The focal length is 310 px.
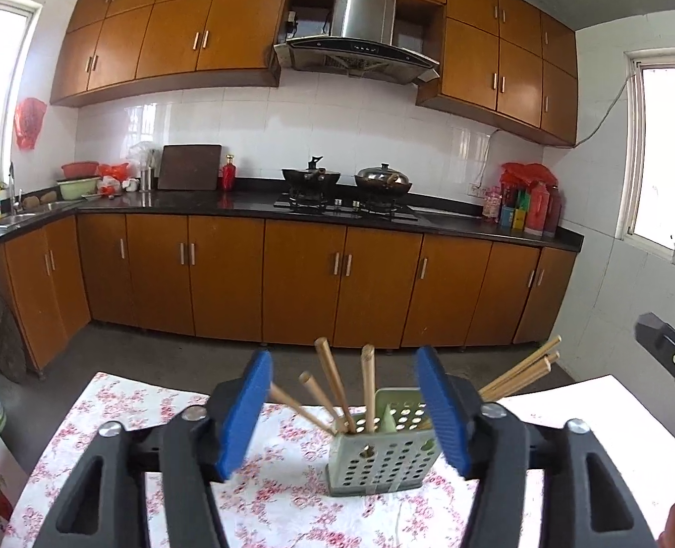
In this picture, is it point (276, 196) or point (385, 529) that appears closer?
point (385, 529)

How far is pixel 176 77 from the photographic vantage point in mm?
1285

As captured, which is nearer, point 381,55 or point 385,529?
point 385,529

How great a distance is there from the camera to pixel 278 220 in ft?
4.50

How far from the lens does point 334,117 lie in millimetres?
1746

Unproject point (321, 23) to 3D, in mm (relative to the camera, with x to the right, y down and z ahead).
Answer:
(-115, -1617, 1480)

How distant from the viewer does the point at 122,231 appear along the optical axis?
1.30m

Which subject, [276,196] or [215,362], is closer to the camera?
[215,362]

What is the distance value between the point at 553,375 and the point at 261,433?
76.85 inches

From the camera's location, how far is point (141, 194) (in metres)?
1.56

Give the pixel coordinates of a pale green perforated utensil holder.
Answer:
[378,453]

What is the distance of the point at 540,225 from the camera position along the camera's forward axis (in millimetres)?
1689

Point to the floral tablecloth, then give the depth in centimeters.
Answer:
(296,512), 28.5 centimeters

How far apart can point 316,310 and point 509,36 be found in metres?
2.08

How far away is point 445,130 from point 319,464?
80.94 inches

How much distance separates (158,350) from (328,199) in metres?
1.27

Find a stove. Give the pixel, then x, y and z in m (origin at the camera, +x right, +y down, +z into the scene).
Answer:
(346,195), at (0.049, -0.449, 1.723)

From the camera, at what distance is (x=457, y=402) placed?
8.6cm

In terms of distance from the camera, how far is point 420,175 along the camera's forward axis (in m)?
1.92

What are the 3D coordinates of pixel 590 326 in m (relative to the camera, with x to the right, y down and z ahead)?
(1.596, 0.334, 1.427)
